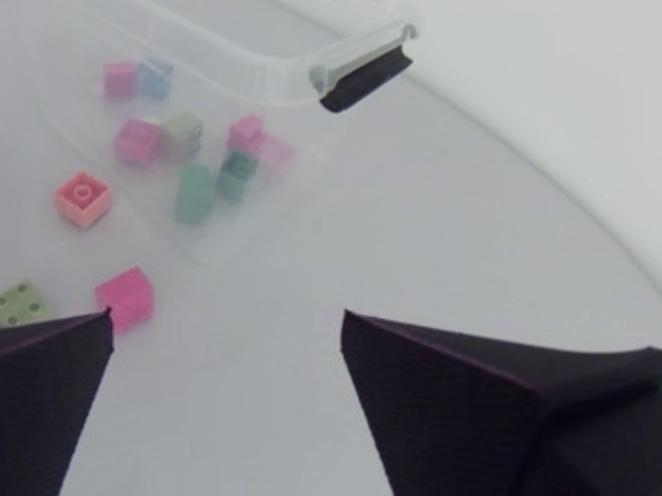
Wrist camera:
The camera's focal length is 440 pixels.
Measured from the camera, the surface at (310,81) is 0.171 m away.
From where the picture was taken, the surface at (481,224) is about 0.437 m away.
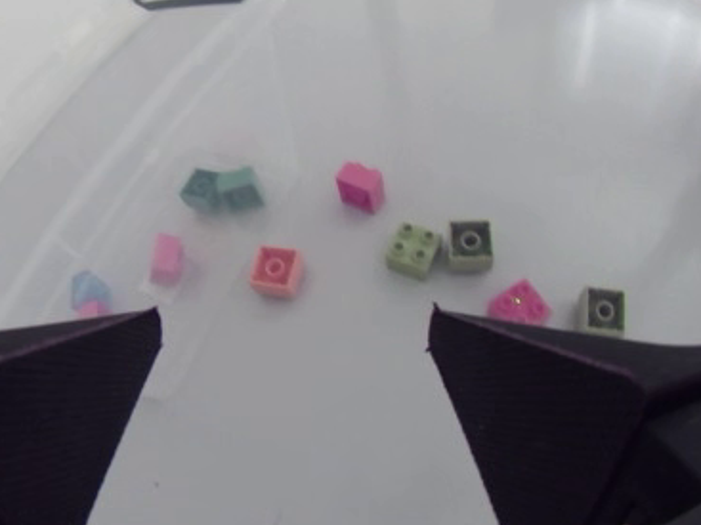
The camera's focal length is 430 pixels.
Measured from the camera, the surface at (65,293) is 0.155 m away.
From where the picture was taken, the surface at (153,453) is about 0.270 m away.
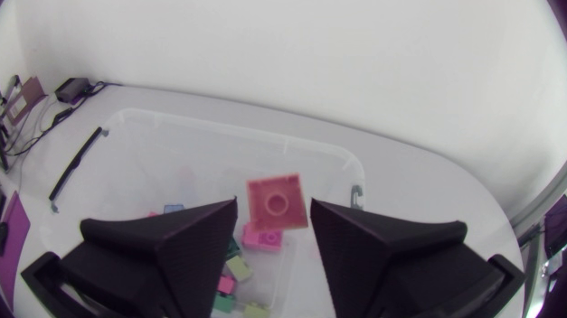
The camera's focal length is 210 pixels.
Measured from the camera, the surface at (299,285) is 0.252 m away.
From where the picture was taken, the surface at (282,307) is about 0.228 m away.
